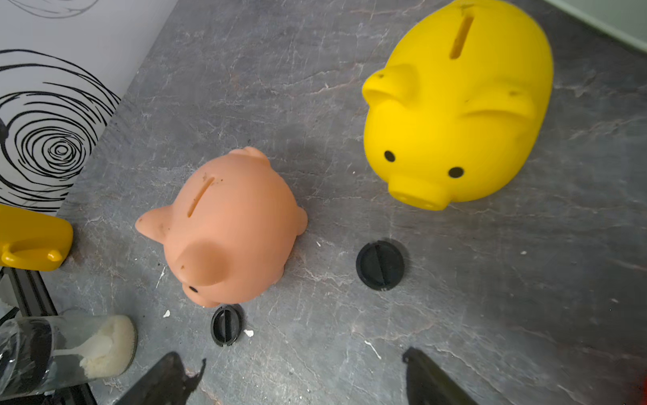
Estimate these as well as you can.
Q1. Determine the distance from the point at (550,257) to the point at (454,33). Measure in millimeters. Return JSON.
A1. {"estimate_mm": 148}

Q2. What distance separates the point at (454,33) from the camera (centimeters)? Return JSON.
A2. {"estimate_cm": 15.2}

